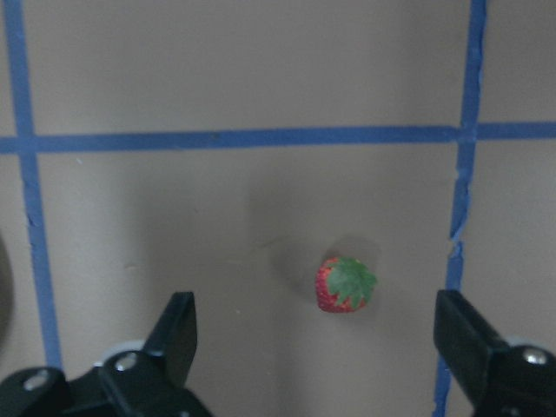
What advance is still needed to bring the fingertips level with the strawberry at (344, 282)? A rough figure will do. That'd be 0.05m.
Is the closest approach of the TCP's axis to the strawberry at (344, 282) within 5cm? yes
